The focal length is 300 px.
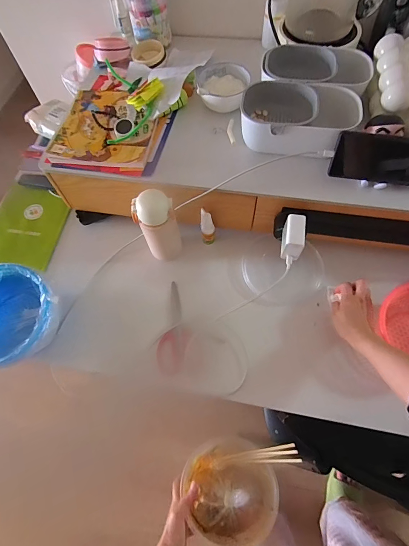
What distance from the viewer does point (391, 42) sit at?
0.58 meters

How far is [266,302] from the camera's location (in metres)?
0.63

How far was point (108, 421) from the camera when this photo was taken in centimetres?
130.1

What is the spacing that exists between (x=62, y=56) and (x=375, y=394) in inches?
48.15

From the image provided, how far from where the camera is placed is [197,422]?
1.20m

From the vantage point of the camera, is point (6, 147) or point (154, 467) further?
point (6, 147)

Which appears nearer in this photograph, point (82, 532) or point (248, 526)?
point (248, 526)

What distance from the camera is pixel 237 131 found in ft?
2.06

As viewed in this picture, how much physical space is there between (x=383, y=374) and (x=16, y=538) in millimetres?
1444

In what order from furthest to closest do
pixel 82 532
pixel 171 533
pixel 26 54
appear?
1. pixel 82 532
2. pixel 26 54
3. pixel 171 533

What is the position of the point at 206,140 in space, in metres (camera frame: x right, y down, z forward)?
(0.005, -0.274, 0.627)

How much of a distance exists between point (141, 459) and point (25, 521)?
475 millimetres

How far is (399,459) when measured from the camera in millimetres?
818

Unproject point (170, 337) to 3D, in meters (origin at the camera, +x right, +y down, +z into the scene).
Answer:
(-0.069, 0.130, 0.613)

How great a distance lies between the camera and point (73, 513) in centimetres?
117.7

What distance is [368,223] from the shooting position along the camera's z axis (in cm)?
61.0

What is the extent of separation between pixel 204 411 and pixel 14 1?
143.9 centimetres

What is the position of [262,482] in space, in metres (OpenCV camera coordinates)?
(0.109, 0.393, 0.570)

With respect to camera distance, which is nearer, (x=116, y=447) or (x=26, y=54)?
(x=26, y=54)

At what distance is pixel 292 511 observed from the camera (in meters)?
1.12

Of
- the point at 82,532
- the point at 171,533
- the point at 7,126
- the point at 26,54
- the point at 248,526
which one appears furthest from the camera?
the point at 7,126

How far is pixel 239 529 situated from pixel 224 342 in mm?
322

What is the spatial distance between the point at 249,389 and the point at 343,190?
1.374 ft
